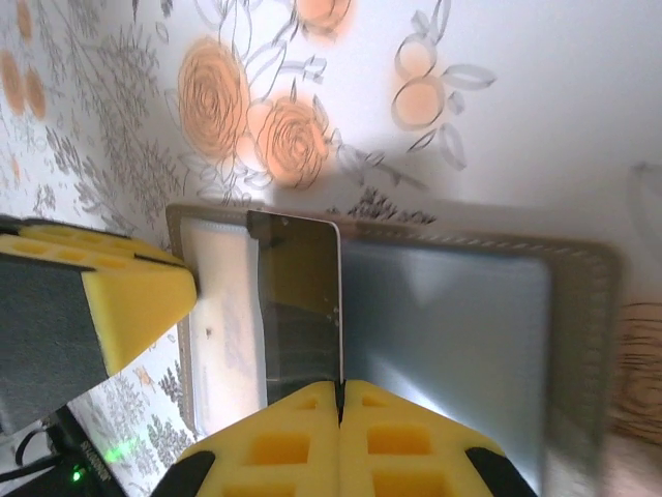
The 3D distance between the point at 612,357 and the point at 380,264 comes to 2.1 inches.
The 3D distance between the point at 25,297 and the point at 427,331 comes to 4.5 inches.
The 3D distance between the point at 549,23 and the point at 12,299 comes to 5.9 inches.
